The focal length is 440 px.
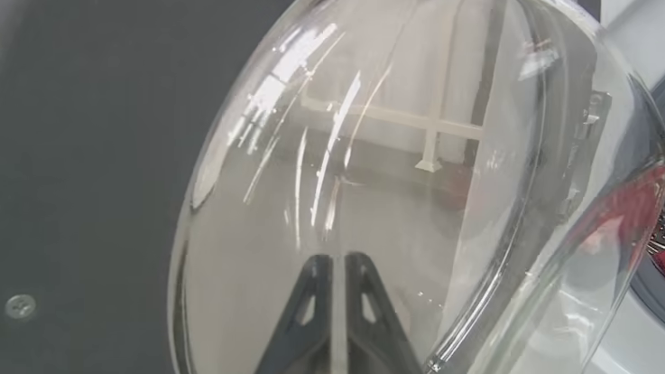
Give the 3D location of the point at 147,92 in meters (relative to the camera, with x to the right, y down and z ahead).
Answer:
(-0.038, -0.019, 0.093)

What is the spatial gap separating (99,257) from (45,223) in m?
0.013

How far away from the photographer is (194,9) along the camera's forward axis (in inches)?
3.75

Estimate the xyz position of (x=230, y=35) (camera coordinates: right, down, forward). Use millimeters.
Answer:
(-23, -34, 101)

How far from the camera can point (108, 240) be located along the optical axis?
96 mm

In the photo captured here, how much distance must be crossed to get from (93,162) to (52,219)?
0.049ft

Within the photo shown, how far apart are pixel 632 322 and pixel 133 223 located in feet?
1.667

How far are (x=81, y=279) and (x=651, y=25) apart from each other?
0.420 meters

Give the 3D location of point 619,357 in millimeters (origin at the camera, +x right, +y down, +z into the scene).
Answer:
(313, 185, 452)

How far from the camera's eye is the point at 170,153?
0.099m

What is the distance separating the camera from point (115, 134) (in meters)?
0.091

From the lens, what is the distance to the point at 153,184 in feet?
0.322

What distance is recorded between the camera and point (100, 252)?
97 mm

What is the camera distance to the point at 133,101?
0.092 m

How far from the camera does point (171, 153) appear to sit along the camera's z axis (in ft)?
0.324

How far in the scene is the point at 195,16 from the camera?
96 millimetres
